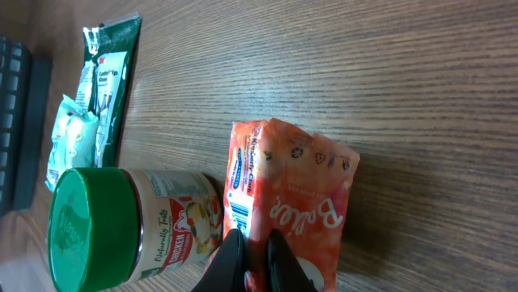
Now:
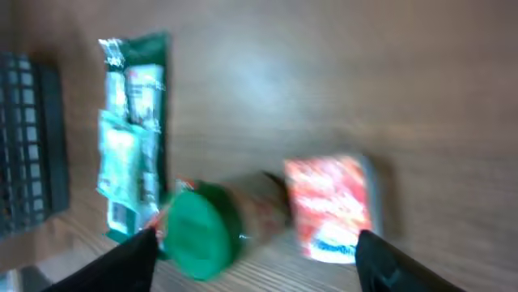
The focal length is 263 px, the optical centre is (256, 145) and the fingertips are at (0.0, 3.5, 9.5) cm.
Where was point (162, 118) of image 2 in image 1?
[119, 107]
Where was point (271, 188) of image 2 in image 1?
[201, 188]
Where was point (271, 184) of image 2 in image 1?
[204, 184]
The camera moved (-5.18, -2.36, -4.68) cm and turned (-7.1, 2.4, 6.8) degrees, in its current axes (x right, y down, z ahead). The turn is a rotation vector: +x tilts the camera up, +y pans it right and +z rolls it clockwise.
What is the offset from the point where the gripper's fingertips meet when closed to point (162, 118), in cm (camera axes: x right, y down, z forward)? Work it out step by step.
Same point in image 1: (119, 107)
Lens distortion: small
With the camera's turn undone = (119, 107) rotated by (7.1, -2.4, -6.8) degrees = (96, 90)
Disparity in x = 96 - 162 = -66 px
Pixels from centre = 96 - 256 = -160 px
Depth = (focal length · move right - pixels from centre · move ahead) / disparity = (263 · (-5.18) - (-160) · (-4.68)) / (-66) = (-1362.34 - 748.8) / (-66) = -2111.14 / (-66) = 32.0 cm
Right of the camera = (x - centre x) · depth / focal length = (162 - 256) · 32.0 / 263 = -11.4 cm
Down from the camera = (y - centre y) · depth / focal length = (118 - 145) · 32.0 / 263 = -3.3 cm
Offset = (right, down, depth) - fingertips = (-11.4, -3.3, 32.0) - (0.0, 3.5, 9.5) = (-11.4, -6.8, 22.5) cm
Between the fingers? no
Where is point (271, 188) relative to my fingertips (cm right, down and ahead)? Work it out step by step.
Same point in image 1: (201, 188)
Lens distortion: small
With the camera's turn undone = (201, 188) rotated by (7.1, -2.4, -6.8) degrees = (194, 162)
Disparity in x = 194 - 271 = -77 px
Pixels from centre = 194 - 256 = -62 px
Depth = (focal length · move right - pixels from centre · move ahead) / disparity = (263 · (-5.18) - (-62) · (-4.68)) / (-77) = (-1362.34 - 290.16) / (-77) = -1652.5 / (-77) = 21.5 cm
Right of the camera = (x - centre x) · depth / focal length = (271 - 256) · 21.5 / 263 = 1.2 cm
Down from the camera = (y - centre y) · depth / focal length = (188 - 145) · 21.5 / 263 = 3.5 cm
Offset = (right, down, depth) - fingertips = (1.2, 3.5, 21.5) - (0.0, 3.5, 9.5) = (1.2, 0.0, 12.0) cm
Between the fingers? no
